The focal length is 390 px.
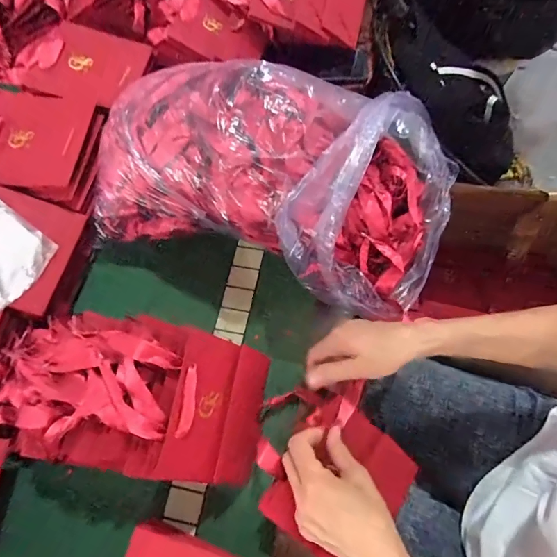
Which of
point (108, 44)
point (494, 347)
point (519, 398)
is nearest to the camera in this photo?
point (494, 347)

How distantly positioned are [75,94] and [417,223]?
1.647 ft

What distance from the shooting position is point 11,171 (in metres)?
0.501

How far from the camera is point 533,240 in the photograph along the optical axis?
78.0cm

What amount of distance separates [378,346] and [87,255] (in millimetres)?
404

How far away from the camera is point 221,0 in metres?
0.638

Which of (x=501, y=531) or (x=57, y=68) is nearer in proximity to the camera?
(x=501, y=531)

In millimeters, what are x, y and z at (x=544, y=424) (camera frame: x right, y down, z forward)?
(346, 189, 510)

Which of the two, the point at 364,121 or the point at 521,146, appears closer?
the point at 364,121

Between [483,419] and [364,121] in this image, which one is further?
[483,419]

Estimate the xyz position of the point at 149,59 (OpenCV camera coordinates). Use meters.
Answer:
(-0.202, -0.343, 0.614)

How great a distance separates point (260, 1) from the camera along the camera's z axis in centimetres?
62.2

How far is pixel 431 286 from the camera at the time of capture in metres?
0.893

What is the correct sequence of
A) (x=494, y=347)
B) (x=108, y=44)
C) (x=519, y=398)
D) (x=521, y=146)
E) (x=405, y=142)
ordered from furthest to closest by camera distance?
(x=521, y=146)
(x=108, y=44)
(x=519, y=398)
(x=405, y=142)
(x=494, y=347)

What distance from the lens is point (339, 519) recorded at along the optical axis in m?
0.330

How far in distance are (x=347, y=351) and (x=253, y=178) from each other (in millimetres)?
209

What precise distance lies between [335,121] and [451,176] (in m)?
0.188

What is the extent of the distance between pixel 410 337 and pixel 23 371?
0.408m

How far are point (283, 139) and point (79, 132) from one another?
0.296 m

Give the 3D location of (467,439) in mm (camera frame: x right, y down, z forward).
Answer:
(248, 211, 513)

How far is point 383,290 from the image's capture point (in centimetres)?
48.2

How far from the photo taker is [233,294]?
0.532 meters

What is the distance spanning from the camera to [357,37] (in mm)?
672
